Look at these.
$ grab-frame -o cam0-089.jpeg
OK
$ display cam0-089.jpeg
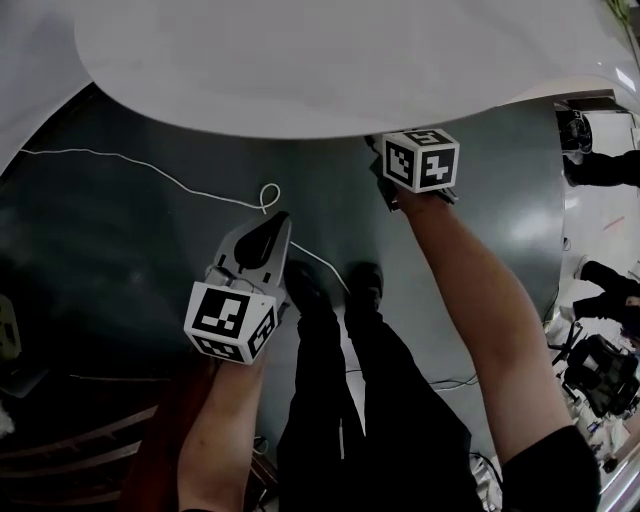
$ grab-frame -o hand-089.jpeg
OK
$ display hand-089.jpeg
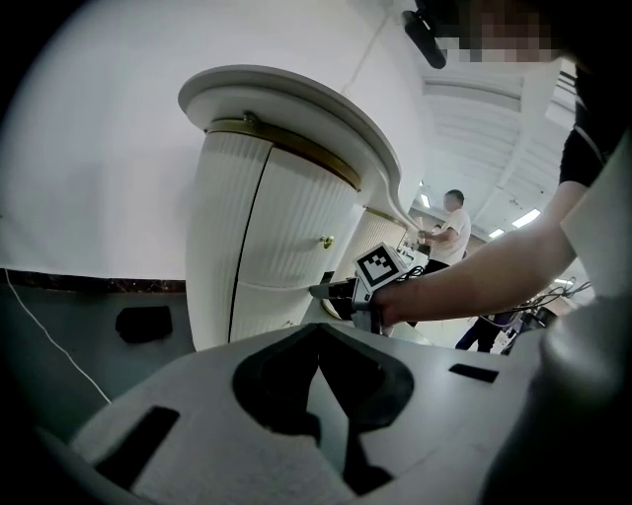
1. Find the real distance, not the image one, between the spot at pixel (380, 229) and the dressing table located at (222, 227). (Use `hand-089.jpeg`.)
Approximately 77.0 cm
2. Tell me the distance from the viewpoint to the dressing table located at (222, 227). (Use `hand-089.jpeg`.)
Approximately 21.6 cm
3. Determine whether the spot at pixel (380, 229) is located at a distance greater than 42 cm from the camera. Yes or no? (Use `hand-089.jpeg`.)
Yes
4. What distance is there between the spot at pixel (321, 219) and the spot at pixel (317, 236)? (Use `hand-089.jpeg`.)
Approximately 3.2 cm
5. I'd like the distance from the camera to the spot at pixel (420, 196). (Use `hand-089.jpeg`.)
Approximately 460.5 cm
